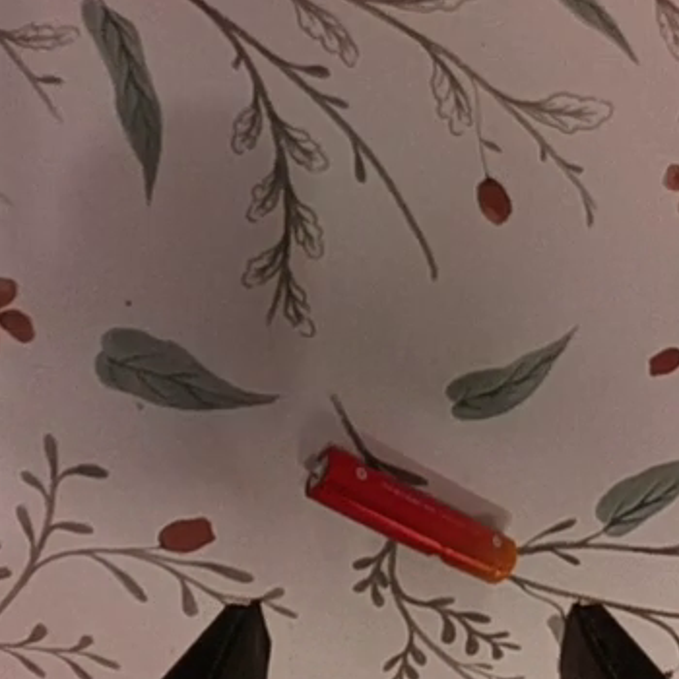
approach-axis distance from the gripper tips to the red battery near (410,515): 2.6 cm
